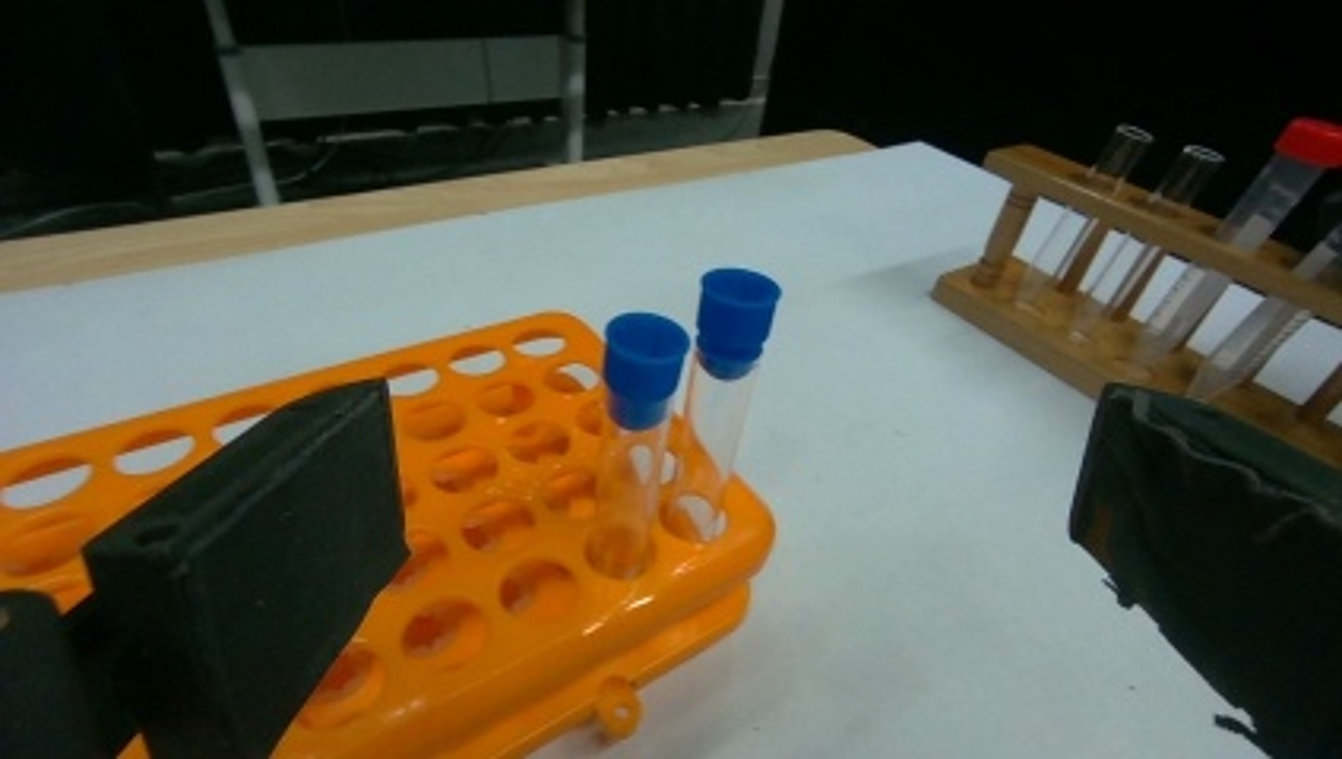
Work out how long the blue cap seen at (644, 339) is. 2.3 centimetres
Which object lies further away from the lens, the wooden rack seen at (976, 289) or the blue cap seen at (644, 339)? the wooden rack
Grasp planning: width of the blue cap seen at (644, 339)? 1.4 centimetres
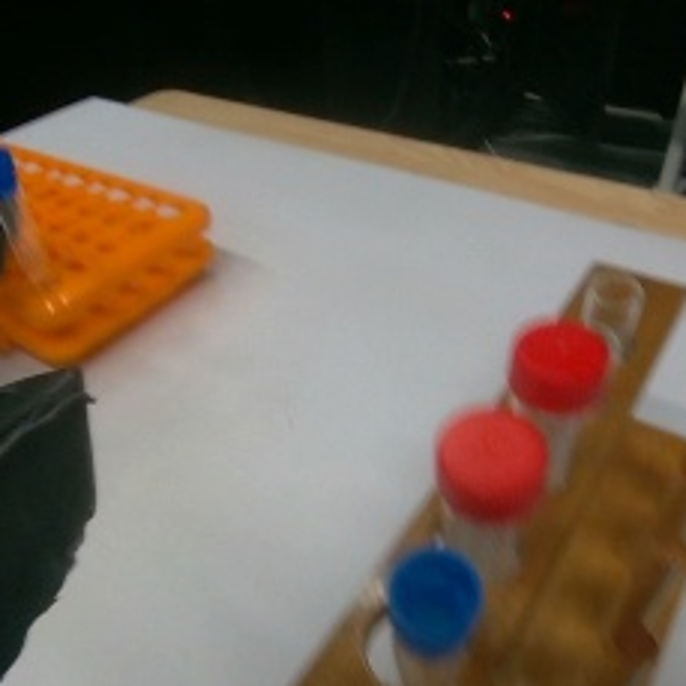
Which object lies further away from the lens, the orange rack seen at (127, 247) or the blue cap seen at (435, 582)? the orange rack
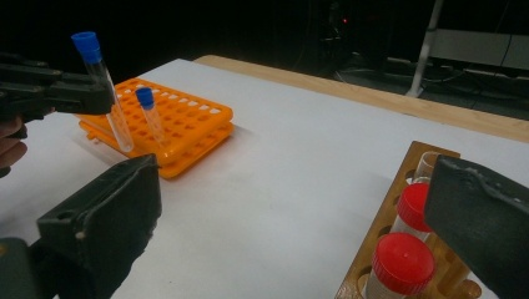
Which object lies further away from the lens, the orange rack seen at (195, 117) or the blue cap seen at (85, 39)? the orange rack
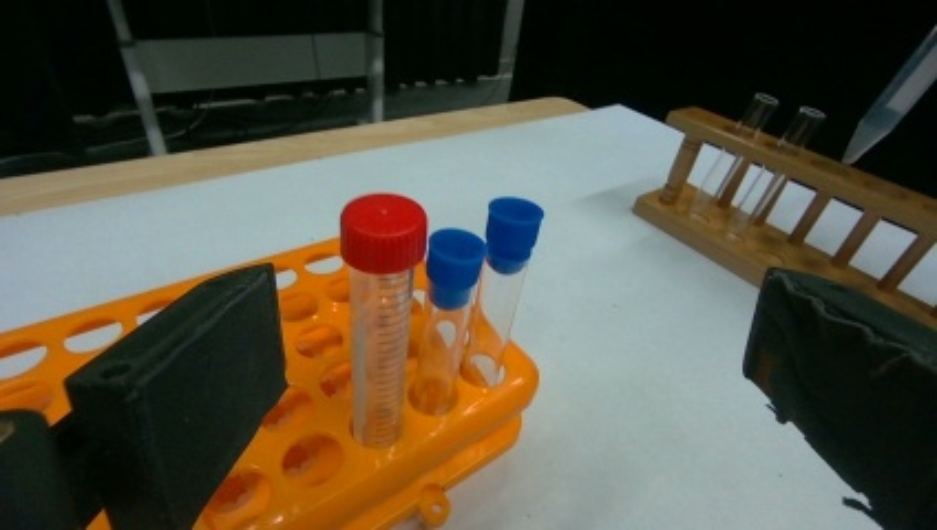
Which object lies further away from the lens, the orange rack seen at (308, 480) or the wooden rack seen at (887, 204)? the wooden rack
